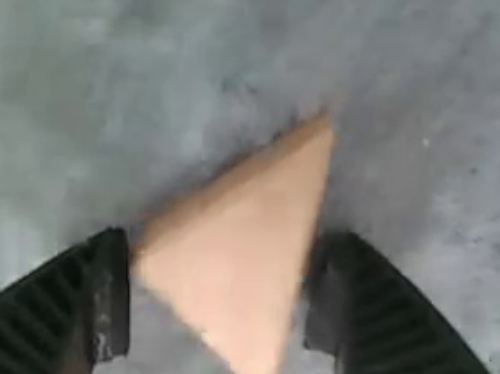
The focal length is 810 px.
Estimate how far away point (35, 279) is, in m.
0.111
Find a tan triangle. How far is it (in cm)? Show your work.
Pixel: (243, 229)
Edges: (148, 224), (306, 261)
Apparent size = sqrt((306 - 148)^2 + (261 - 224)^2) = 162 px
Real size ≈ 2.3 cm
Depth = focal length * real size / apparent size = 810 * 2.3 / 162 = 11.5 cm
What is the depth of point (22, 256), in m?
0.125
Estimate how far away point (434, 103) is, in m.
0.110
